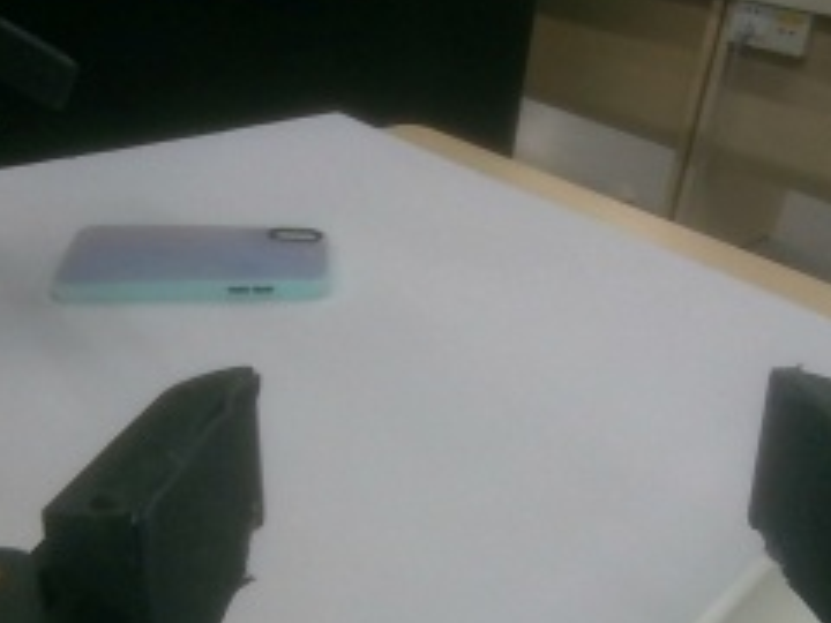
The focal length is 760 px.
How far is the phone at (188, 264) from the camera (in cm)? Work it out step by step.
Actual span ≈ 14.5 cm
Edge pixels: (60, 264), (327, 264)
Span in pixels = 327 − 60 = 267 px
Depth = focal length × actual span ÷ span in pixels = 760 × 14.5 ÷ 267 = 41.3 cm
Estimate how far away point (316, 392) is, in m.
0.342
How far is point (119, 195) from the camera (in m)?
0.508
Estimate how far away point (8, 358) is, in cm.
34.5
